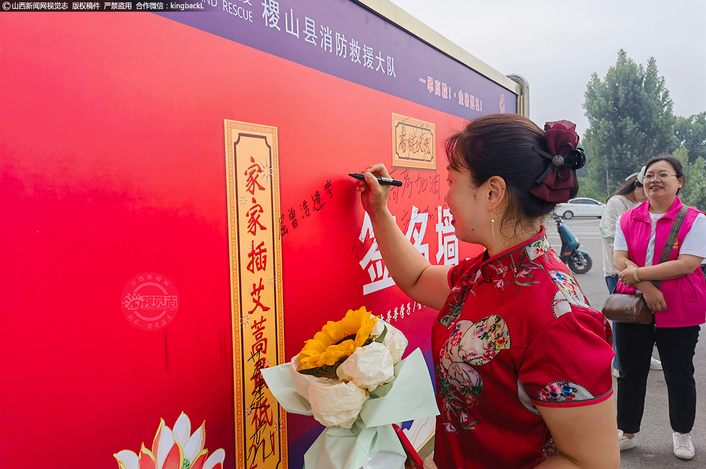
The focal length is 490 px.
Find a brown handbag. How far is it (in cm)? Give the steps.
Position in the image: (635, 301)
Edge pixels: (618, 321), (688, 208)
Size in pixels = √((688 - 618)² + (321 - 208)²) = 133 px
Physical size ≈ 60.4 cm
Distance from the camera = focal length · physical size / size in pixels = 490 · 60.4 / 133 = 222.5 cm
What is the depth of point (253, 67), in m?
1.128
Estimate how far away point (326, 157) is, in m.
1.345
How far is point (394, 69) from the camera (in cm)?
161.1
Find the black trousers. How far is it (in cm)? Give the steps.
Position in the image: (639, 370)
Edge pixels: (653, 320), (675, 431)
Size in pixels = √((675 - 653)² + (431 - 320)²) = 113 px
Physical size ≈ 52.9 cm
Distance from the camera = focal length · physical size / size in pixels = 490 · 52.9 / 113 = 229.4 cm
